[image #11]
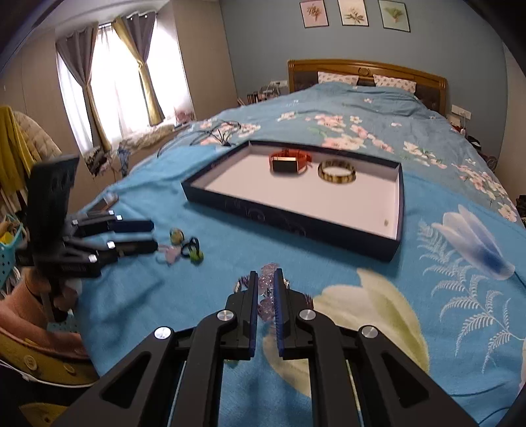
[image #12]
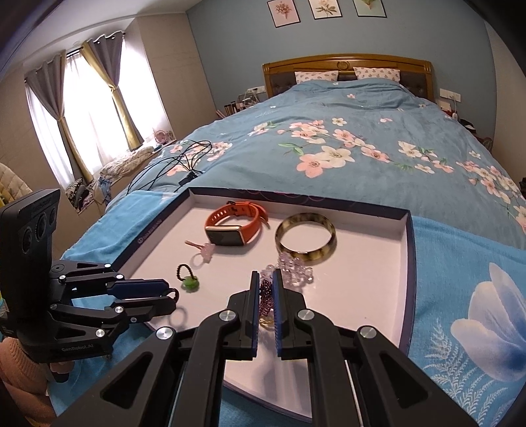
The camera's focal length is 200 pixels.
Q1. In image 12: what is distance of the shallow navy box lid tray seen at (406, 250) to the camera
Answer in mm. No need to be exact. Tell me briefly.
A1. The depth is 146 mm.

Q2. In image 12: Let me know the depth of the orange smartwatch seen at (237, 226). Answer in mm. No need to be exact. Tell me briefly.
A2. Looks like 202 mm.

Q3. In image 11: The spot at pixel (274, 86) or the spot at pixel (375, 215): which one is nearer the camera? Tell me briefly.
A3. The spot at pixel (375, 215) is in front.

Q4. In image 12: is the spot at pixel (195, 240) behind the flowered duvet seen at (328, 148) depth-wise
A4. no

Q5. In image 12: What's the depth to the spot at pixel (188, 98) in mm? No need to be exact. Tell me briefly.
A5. Depth: 2088 mm.

